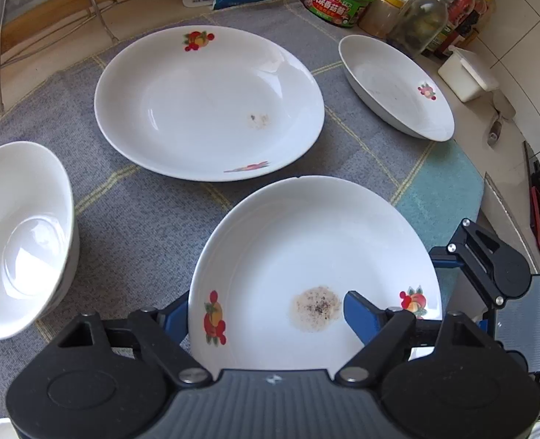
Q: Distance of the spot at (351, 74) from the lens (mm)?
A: The camera is separated from the spot at (351, 74) by 252 millimetres.
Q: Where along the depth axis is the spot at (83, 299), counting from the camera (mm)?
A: The distance from the camera to the spot at (83, 299) is 138 millimetres.
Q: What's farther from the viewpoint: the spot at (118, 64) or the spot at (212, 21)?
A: Between the spot at (212, 21) and the spot at (118, 64), the one that lies farther from the camera is the spot at (212, 21).
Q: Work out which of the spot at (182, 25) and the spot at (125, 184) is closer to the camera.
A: In the comparison between the spot at (182, 25) and the spot at (125, 184), the closer to the camera is the spot at (125, 184).
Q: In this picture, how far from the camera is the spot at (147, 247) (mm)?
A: In camera coordinates, the spot at (147, 247) has a depth of 163 millimetres.
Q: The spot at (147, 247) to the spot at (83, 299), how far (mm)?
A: The Euclidean distance from the spot at (147, 247) to the spot at (83, 299) measures 56 millimetres.
